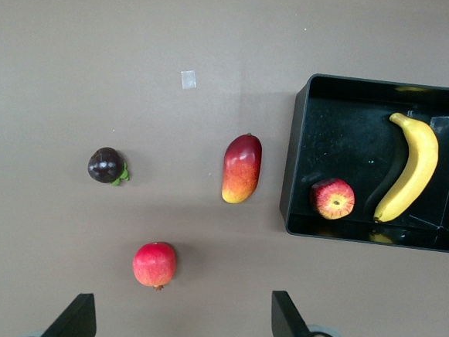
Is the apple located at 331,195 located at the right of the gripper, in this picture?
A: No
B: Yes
B
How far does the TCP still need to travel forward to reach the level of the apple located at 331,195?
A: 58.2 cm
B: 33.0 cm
B
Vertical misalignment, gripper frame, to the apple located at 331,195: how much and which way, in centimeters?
up: 1.7 cm
